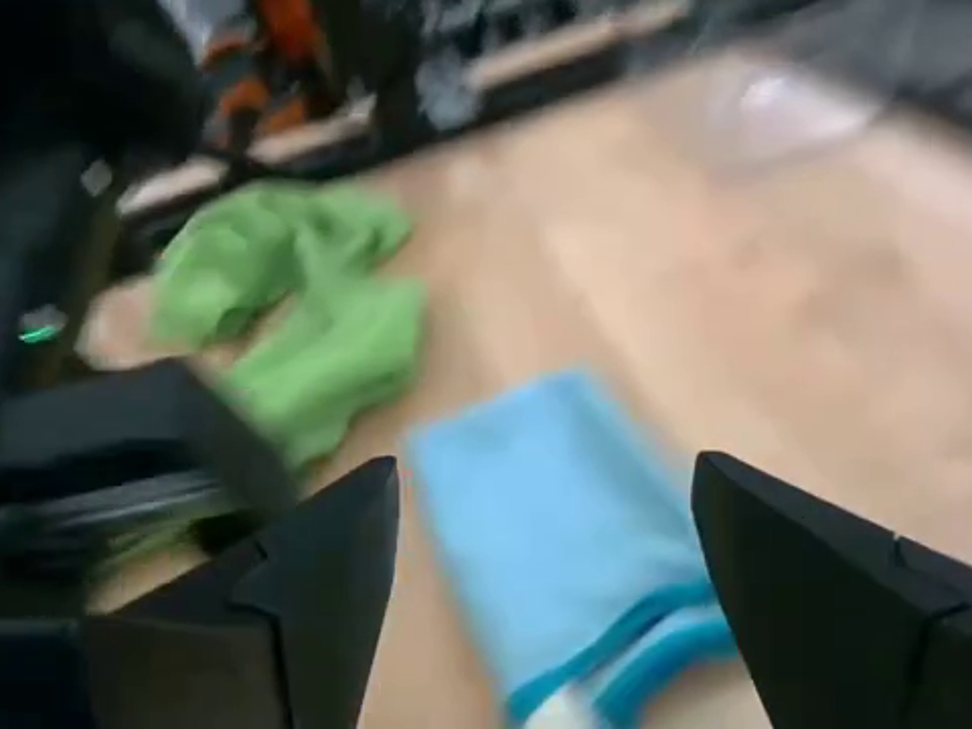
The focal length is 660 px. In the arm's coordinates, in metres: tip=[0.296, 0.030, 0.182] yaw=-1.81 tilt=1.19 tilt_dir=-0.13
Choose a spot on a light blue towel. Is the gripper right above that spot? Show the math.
Light blue towel: pixel (555, 503)
Going straight down, the gripper lands: below the image
Offset right in the image ≈ -0.025 m
Offset up in the image ≈ 0.131 m
Image right, in the arm's axes = (cos(yaw), sin(yaw)) = (cos(-1.81), sin(-1.81)) = (-0.237, -0.972)
Image up, in the arm's axes = (-sin(yaw), cos(yaw)) = (0.972, -0.237)
Move = offset right × image right + offset up × image up = -0.025 × (-0.237, -0.972) + 0.131 × (0.972, -0.237) = (0.133, -0.007) m
Goal = tip + move = (0.296, 0.030) + (0.133, -0.007) = (0.429, 0.023) m
Distance to move = √(0.133² + (-0.007)²) = 0.133 m
Lined up (within 0.02 m)? 0.133 ≥ 0.02, so no
